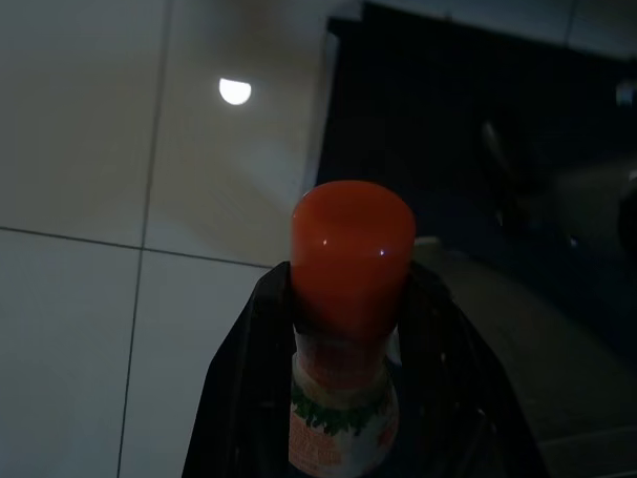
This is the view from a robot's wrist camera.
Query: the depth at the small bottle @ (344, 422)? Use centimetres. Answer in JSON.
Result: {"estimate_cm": 10.6}
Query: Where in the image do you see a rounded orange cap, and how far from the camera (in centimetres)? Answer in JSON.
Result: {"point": [353, 251], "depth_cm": 8.2}
